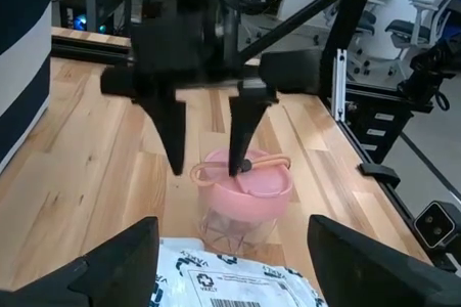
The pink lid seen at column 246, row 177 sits 21.0 centimetres from the gripper's fingertips.
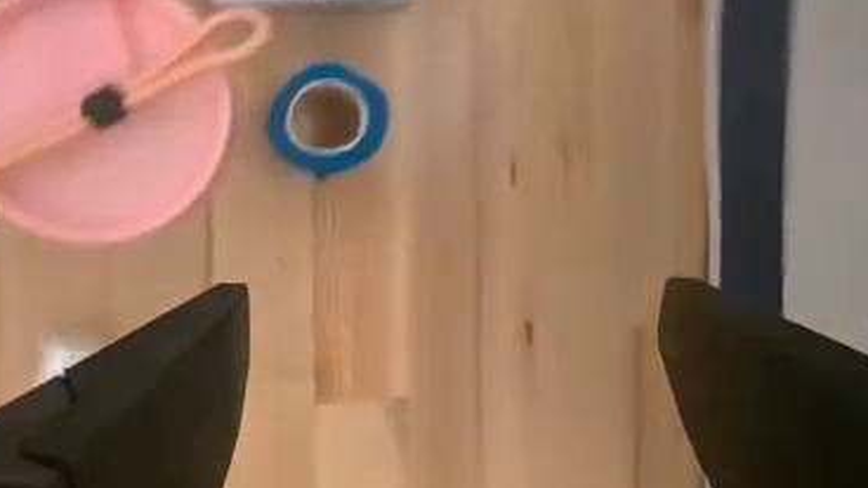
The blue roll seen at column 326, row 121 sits 21.1 centimetres from the gripper's fingertips.
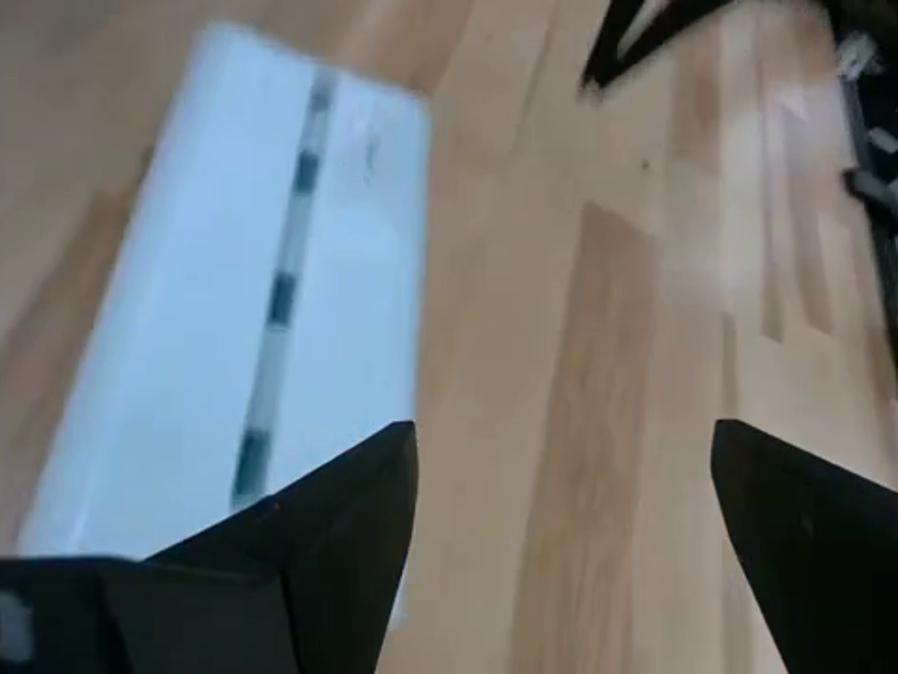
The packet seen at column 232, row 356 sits 10.4 centimetres from the gripper's fingertips.
